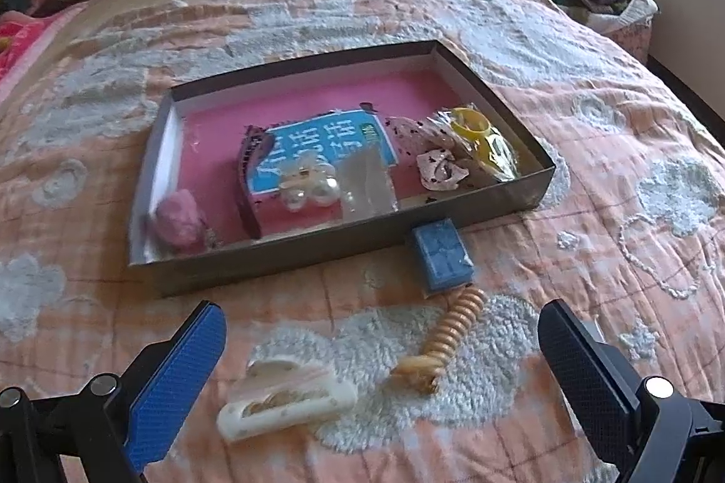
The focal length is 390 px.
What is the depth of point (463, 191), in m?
0.275
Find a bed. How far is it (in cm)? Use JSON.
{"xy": [631, 152], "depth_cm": 34.1}
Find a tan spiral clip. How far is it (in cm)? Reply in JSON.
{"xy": [446, 331], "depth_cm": 21.6}
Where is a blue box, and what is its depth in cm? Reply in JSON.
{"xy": [441, 254], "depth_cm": 24.0}
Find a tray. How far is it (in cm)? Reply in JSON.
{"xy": [355, 240], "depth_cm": 24.4}
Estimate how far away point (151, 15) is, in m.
0.574
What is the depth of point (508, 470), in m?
0.168
